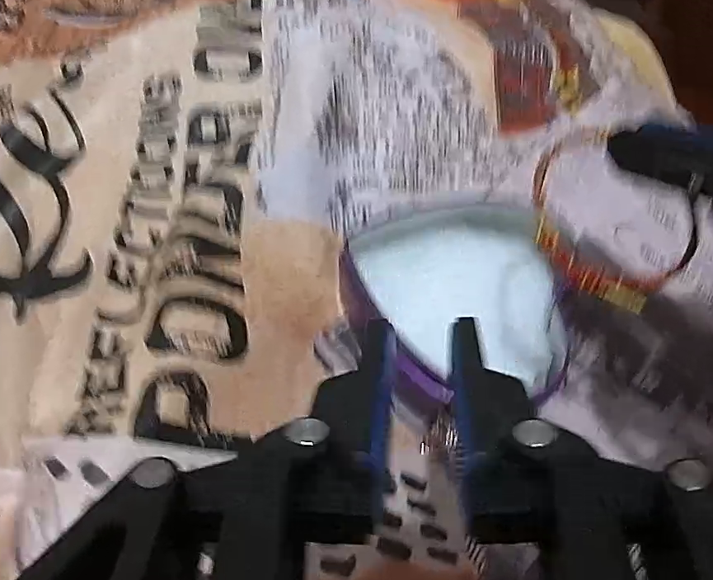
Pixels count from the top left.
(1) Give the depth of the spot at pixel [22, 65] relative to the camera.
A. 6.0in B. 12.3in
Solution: B
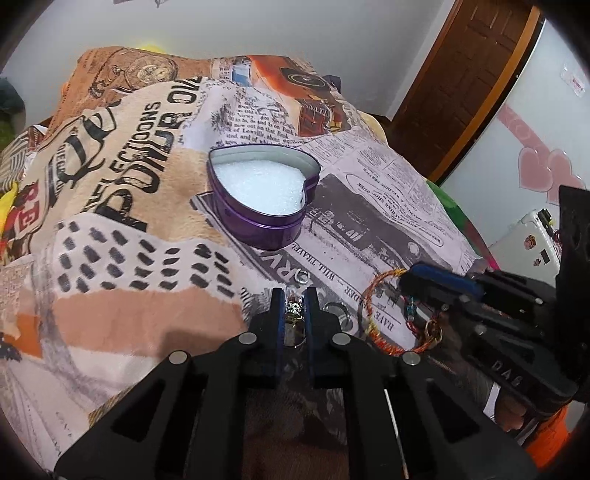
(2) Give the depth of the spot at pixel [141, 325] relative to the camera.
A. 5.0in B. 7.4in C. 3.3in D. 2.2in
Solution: C
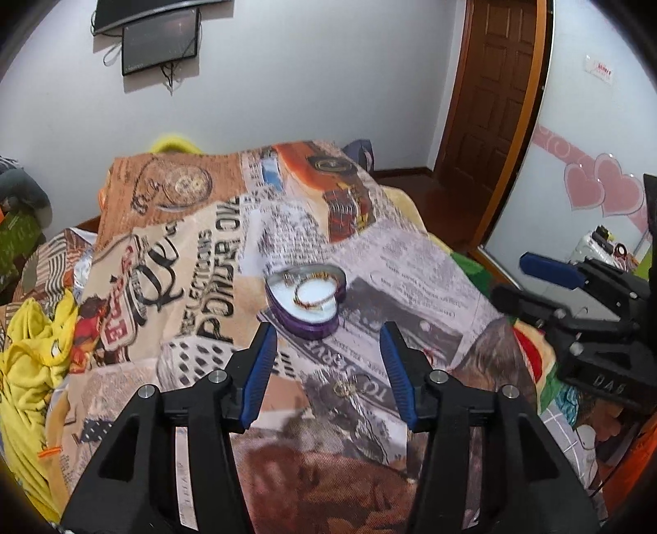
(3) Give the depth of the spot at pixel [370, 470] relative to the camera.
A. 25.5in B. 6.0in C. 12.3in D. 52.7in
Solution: B
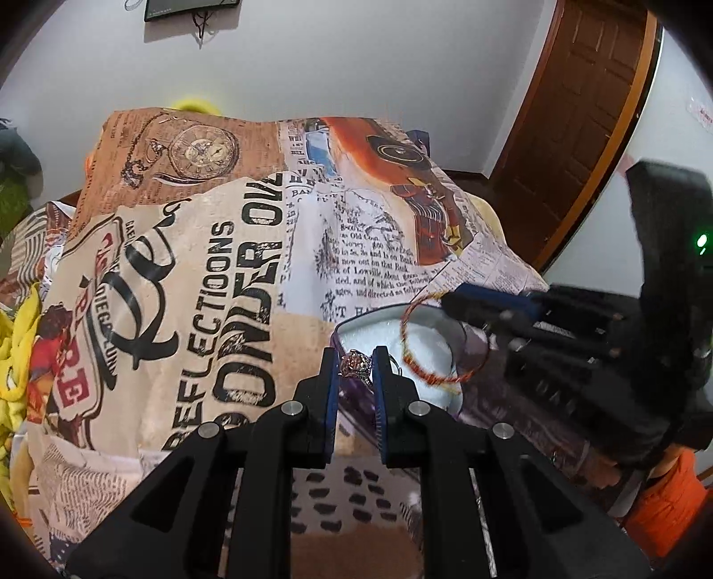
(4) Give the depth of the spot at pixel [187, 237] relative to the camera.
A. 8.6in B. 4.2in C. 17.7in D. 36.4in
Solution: A
